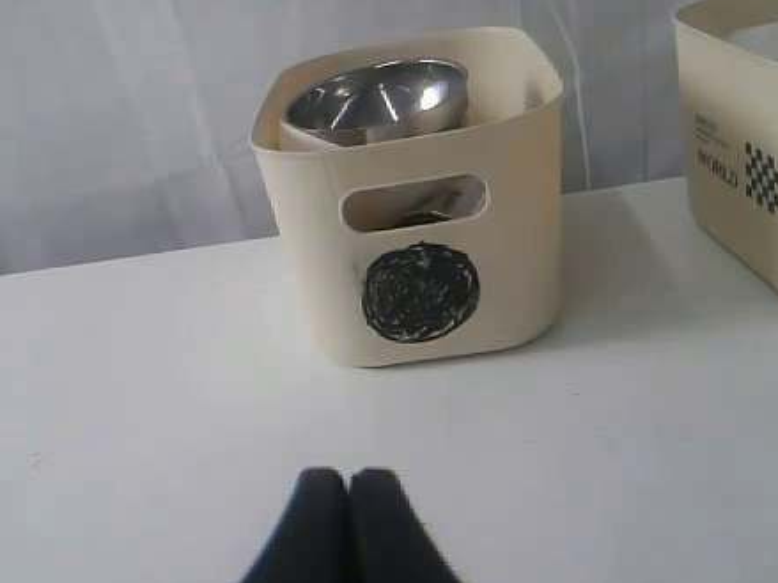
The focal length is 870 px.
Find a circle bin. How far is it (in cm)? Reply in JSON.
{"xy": [458, 286], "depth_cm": 48.4}
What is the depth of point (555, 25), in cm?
70.8
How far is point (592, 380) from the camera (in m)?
0.477
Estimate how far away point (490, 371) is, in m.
0.503
